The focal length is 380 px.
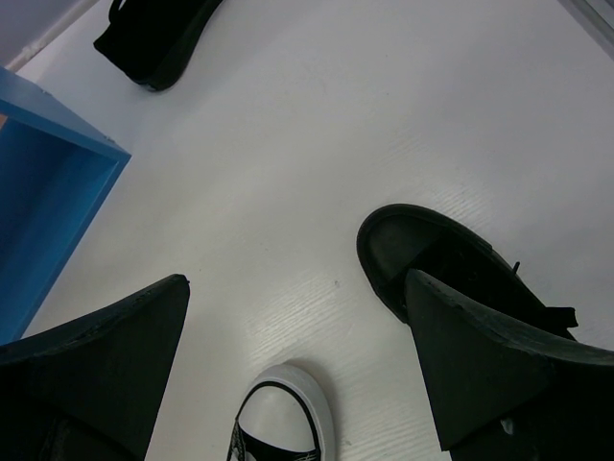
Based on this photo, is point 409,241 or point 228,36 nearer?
point 409,241

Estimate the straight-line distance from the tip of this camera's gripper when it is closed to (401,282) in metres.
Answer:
0.152

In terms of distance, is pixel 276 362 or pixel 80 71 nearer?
pixel 276 362

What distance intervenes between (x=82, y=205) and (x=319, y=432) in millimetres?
352

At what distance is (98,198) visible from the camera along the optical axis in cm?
42.3

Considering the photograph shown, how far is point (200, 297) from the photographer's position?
1.232 feet

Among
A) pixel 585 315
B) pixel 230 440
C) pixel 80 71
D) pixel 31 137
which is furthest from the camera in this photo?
pixel 80 71

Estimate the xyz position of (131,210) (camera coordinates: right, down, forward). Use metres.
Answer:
(-0.195, -0.025, 0.415)

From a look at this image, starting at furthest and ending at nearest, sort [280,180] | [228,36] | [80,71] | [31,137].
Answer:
[80,71] > [31,137] > [228,36] > [280,180]

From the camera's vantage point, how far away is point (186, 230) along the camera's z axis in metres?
0.390

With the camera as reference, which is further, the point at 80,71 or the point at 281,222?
the point at 80,71

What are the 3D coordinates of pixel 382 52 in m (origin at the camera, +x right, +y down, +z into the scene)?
(0.069, -0.170, 0.355)

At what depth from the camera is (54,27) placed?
0.496 m

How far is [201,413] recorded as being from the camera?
1.174 ft

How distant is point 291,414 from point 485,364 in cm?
24.7

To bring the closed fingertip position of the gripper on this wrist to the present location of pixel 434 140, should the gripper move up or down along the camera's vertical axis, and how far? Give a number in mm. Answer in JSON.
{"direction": "up", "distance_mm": 100}

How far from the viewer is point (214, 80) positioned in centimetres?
40.6

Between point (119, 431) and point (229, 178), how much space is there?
12.16 inches

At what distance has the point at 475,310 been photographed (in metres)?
0.100

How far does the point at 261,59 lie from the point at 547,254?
32.3 centimetres

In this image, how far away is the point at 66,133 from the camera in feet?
1.150

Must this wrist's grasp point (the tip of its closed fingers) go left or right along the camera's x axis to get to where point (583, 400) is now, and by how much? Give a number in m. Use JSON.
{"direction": "right", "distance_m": 0.044}

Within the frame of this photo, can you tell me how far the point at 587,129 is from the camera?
29.6 centimetres

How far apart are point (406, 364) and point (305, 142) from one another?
0.219 metres

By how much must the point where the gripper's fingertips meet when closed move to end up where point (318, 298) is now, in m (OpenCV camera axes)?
(0.013, 0.039, 0.191)

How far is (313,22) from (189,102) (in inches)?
6.10

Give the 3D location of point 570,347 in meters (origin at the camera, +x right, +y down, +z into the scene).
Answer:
(0.052, 0.023, 0.074)
